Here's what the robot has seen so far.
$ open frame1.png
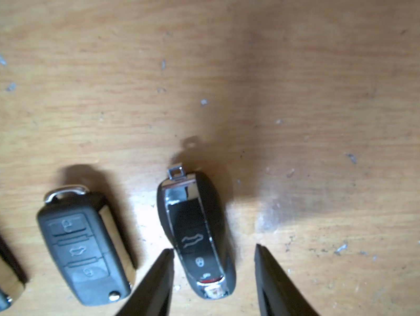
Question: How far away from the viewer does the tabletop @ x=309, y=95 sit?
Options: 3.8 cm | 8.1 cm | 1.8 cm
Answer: 8.1 cm

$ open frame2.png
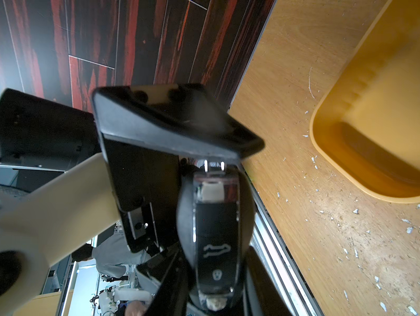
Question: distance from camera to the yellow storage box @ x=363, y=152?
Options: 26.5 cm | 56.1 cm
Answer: 26.5 cm

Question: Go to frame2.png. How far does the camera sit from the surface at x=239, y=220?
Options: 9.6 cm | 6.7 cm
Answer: 6.7 cm

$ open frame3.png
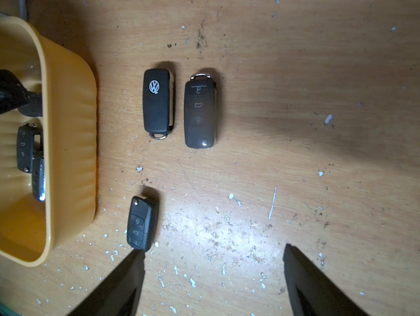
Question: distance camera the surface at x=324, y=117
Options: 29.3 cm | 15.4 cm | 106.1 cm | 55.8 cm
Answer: 15.4 cm

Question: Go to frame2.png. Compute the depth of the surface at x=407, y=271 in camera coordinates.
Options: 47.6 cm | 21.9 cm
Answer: 21.9 cm

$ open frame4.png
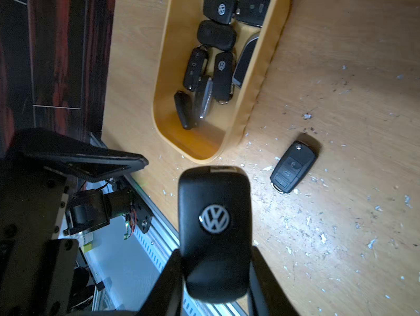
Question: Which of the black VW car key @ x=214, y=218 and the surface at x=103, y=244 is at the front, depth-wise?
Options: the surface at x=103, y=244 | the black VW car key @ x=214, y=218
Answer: the black VW car key @ x=214, y=218

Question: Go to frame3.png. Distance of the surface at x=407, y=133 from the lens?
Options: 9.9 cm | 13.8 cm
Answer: 13.8 cm

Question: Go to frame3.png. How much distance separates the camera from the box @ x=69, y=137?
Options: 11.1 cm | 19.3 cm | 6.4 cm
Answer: 19.3 cm

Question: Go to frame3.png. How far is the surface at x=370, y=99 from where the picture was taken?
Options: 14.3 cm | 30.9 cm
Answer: 14.3 cm

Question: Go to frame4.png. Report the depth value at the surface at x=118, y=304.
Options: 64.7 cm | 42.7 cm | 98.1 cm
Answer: 64.7 cm

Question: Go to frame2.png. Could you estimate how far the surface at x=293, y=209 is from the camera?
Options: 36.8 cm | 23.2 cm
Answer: 36.8 cm

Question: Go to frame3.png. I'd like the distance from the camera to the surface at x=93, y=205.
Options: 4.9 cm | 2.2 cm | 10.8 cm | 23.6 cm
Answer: 23.6 cm

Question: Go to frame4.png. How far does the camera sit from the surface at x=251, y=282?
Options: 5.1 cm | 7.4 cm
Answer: 7.4 cm

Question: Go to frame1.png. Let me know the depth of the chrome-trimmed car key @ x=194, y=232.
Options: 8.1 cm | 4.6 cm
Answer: 8.1 cm

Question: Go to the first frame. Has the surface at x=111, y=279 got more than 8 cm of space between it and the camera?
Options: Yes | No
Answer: Yes

